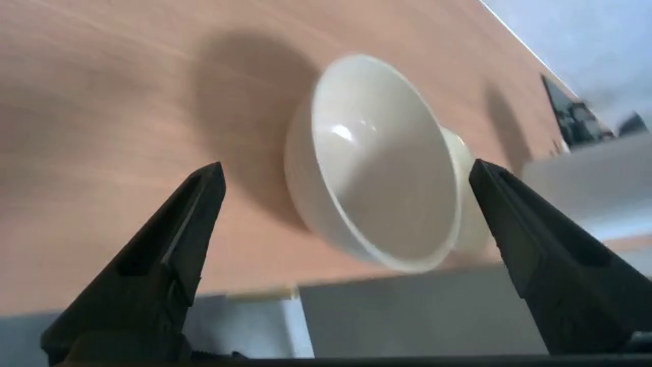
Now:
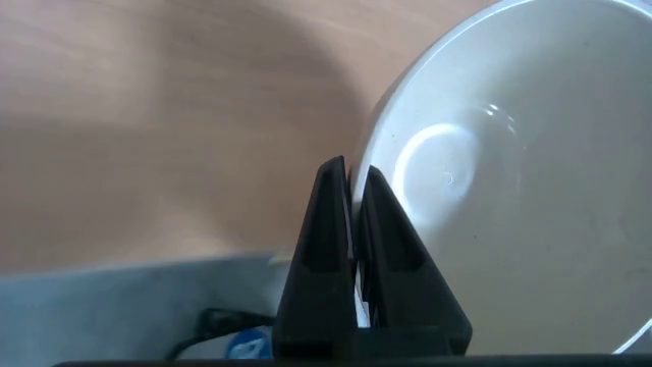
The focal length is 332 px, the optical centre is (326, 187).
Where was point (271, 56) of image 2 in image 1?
[250, 127]
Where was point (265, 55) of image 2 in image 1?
[246, 126]
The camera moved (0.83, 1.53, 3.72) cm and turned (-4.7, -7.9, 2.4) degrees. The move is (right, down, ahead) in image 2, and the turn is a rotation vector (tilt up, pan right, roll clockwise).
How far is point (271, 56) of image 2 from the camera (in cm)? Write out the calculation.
Match in image 1: (250, 127)
Lens distortion: small
Corrected for the turn = (250, 127) rotated by (4.7, 7.9, -2.4) degrees = (293, 102)
Shift in y = 102 - 56 = 46 px
Pixels from centre = 102 - 187 = -85 px
Depth = (focal length · move down - pixels from centre · move ahead) / shift = (332 · 1.53 - (-85) · 3.72) / 46 = (507.96 - (-316.2)) / 46 = 824.16 / 46 = 17.9 cm
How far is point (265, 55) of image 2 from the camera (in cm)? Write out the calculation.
Match in image 1: (246, 126)
Lens distortion: small
Corrected for the turn = (246, 126) rotated by (4.7, 7.9, -2.4) degrees = (289, 102)
Shift in y = 102 - 55 = 47 px
Pixels from centre = 102 - 187 = -85 px
Depth = (focal length · move down - pixels from centre · move ahead) / shift = (332 · 1.53 - (-85) · 3.72) / 47 = (507.96 - (-316.2)) / 47 = 824.16 / 47 = 17.5 cm
